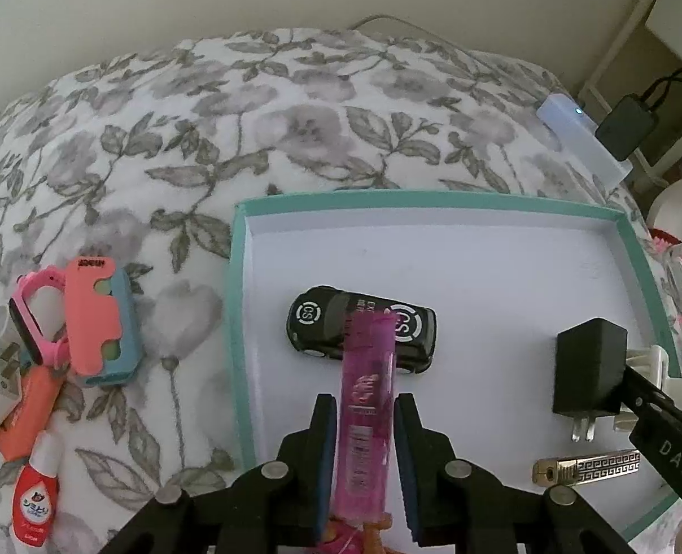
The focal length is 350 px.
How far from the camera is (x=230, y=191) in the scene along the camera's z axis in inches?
8.34

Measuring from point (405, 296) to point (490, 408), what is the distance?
0.078 metres

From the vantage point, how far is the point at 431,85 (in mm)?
292

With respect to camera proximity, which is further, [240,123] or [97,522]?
[240,123]

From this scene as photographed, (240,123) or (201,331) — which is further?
(240,123)

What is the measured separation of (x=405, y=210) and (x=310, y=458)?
15.3 centimetres

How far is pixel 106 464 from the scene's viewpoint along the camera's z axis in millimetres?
135

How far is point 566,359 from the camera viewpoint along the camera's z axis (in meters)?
0.168

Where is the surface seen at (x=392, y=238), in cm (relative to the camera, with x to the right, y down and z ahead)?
(3.0, -2.3, 20.4)

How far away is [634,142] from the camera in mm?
223

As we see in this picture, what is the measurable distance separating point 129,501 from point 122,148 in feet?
0.822

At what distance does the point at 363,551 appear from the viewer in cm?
10.9

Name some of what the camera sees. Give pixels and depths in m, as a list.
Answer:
- translucent pink lighter [364,414]: 0.111 m

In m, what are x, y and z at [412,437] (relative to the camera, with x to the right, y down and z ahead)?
(0.019, 0.044, 0.087)

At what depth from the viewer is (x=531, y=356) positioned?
0.589 ft

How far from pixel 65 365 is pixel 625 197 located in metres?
0.499

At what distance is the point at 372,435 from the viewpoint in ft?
0.359
